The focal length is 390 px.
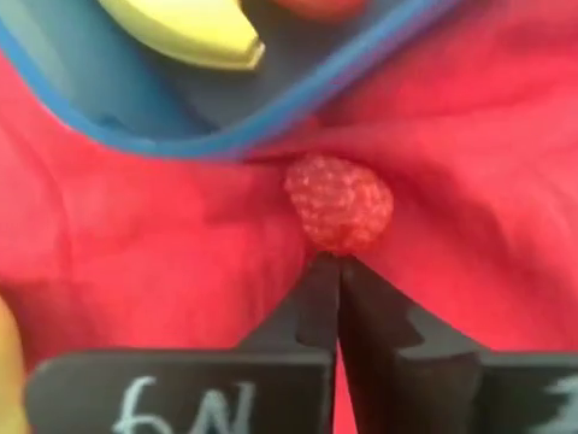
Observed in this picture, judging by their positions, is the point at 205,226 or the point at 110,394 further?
the point at 205,226

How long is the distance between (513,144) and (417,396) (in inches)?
3.18

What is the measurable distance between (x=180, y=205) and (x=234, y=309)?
0.03 meters

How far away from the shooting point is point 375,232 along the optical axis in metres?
0.10

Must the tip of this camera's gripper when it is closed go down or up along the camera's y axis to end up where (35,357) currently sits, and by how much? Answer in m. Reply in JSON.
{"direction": "down", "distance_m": 0.022}

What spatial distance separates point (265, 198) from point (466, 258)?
2.32 inches

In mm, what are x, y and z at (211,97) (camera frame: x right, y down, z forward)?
(-22, -33, 108)

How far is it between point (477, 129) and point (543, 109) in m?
0.02

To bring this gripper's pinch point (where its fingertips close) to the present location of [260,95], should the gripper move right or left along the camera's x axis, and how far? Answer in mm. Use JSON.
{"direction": "left", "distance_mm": 20}

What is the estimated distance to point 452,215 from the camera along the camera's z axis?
0.345 ft

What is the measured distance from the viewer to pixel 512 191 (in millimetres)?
102

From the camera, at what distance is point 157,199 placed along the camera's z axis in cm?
10.9

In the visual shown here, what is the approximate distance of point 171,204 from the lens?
10.9 centimetres

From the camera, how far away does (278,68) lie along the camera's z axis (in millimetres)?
108

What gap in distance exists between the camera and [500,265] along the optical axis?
4.21 inches

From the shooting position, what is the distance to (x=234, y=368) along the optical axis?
34mm

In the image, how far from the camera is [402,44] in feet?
0.33

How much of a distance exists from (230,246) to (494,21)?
9.2 centimetres

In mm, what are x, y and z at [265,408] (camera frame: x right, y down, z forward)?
(-2, 17, 34)

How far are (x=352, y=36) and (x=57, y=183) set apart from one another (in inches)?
3.61

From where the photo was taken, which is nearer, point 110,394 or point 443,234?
point 110,394

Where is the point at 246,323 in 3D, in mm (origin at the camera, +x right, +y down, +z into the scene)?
(-12, 30, 110)

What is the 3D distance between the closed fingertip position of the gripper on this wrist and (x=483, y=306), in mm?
44

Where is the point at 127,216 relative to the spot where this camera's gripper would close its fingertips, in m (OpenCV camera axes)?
(-0.058, -0.018, 0.000)
